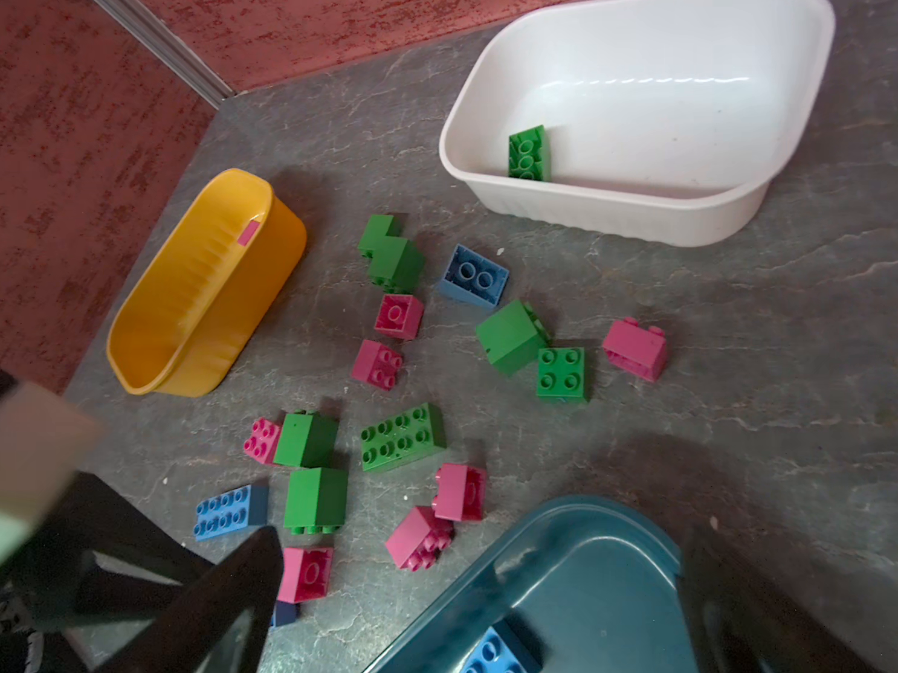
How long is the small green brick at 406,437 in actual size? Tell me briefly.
close to 6.8 centimeters
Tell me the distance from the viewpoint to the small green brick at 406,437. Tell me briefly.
Its depth is about 30.4 centimeters.
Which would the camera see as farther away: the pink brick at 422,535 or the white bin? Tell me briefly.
The white bin is the more distant one.
